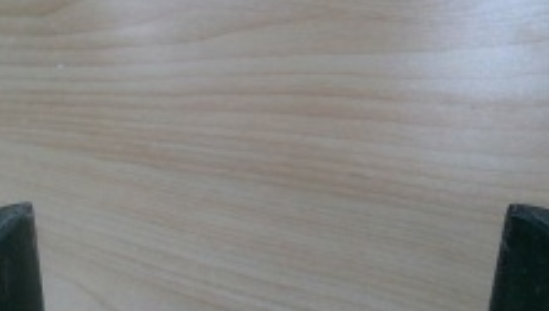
> From this vantage point, how far off is the point at x=259, y=125 in inches?
Maybe 6.7 inches.
> Looking at this photo, what's the depth of the point at x=157, y=292 in inches?
Depth: 5.2 inches.
> I need to know which is nearer the camera, the point at x=426, y=98 or the point at x=341, y=31.
The point at x=426, y=98 is in front.
> At what distance from the camera does the point at x=177, y=165 appear in inches?
It's about 6.3 inches away.
> Is the gap between the camera and the point at x=95, y=172 smaller than 4.4 inches?
No.
> Less than 10 inches between the lens and the point at x=185, y=187?
Yes.
